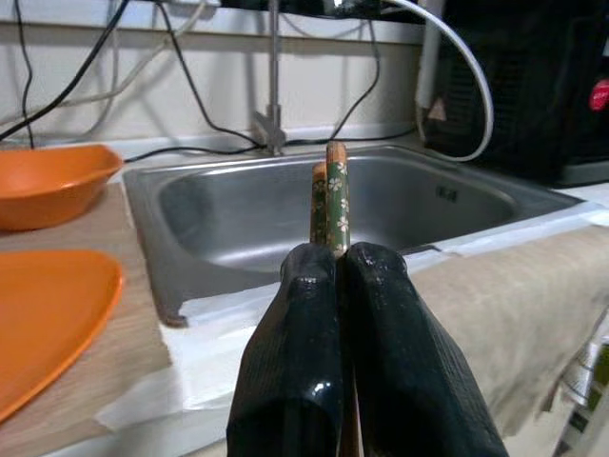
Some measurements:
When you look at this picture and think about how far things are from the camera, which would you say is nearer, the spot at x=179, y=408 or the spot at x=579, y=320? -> the spot at x=179, y=408
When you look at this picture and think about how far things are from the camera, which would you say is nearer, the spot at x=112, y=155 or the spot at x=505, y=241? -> the spot at x=505, y=241
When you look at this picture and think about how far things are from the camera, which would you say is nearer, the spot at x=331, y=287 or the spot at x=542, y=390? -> the spot at x=331, y=287
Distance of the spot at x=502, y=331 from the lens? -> approximately 0.312m
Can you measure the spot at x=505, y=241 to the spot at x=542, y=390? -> approximately 0.196m
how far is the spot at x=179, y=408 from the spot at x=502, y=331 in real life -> approximately 0.253m
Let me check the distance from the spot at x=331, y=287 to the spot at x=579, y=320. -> approximately 0.388m
